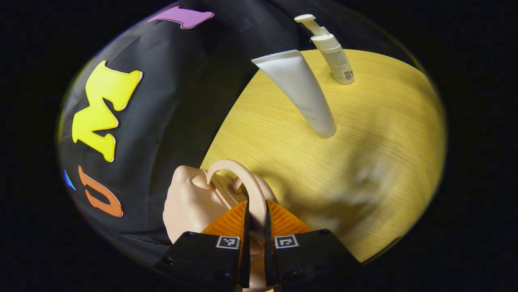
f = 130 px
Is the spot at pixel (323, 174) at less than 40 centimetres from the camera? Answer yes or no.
yes

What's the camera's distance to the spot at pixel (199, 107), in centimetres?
I'd say 35.3 centimetres.

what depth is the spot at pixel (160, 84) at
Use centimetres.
The camera is 25.0 centimetres from the spot at pixel (160, 84).

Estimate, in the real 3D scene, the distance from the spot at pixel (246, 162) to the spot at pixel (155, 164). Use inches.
My estimate is 12.8 inches.

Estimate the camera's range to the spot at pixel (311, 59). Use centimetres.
The camera is 29.1 centimetres from the spot at pixel (311, 59).

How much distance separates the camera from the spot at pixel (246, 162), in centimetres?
Its depth is about 30.1 centimetres.

